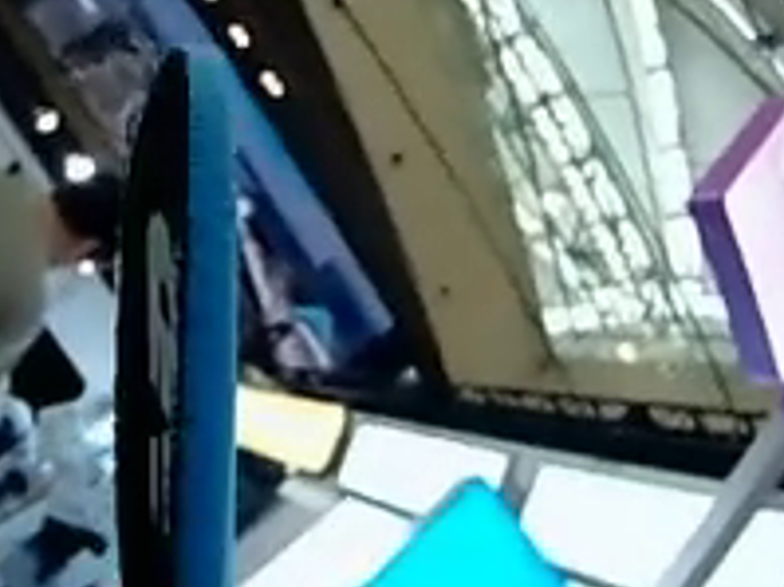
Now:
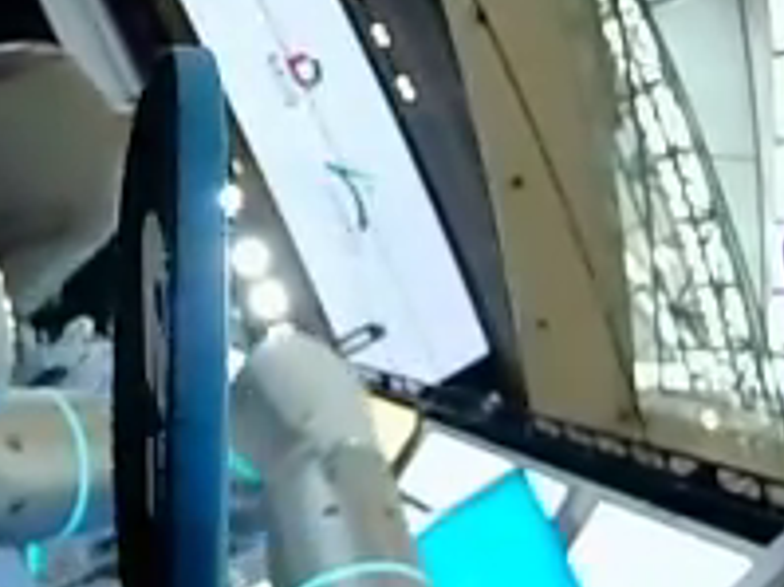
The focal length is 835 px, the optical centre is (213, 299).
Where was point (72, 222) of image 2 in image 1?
[7, 315]
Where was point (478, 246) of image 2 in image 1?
[369, 227]
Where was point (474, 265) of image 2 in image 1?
[368, 247]
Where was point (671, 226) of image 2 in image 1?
[555, 172]
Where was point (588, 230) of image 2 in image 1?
[476, 191]
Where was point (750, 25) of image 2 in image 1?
out of view
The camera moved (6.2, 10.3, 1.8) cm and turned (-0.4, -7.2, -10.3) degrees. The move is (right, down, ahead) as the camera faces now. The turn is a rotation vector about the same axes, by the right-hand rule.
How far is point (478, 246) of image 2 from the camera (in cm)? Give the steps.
Same point in image 1: (369, 227)
Lens distortion: too large to triangulate
Depth ≈ 670.4 cm
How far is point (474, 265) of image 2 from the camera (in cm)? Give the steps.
Same point in image 1: (368, 247)
Lens distortion: too large to triangulate
Depth ≈ 677.9 cm
